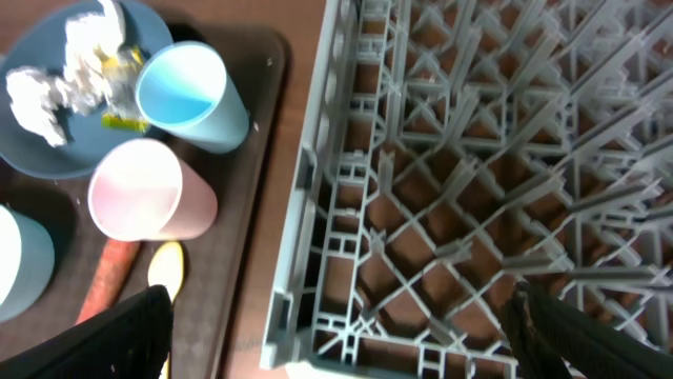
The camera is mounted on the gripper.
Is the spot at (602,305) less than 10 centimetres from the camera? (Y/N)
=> N
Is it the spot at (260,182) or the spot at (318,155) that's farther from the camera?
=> spot at (260,182)
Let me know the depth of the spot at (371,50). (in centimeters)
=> 34.2
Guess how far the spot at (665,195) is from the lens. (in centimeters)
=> 27.6
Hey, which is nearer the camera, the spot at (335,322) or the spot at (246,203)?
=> spot at (335,322)
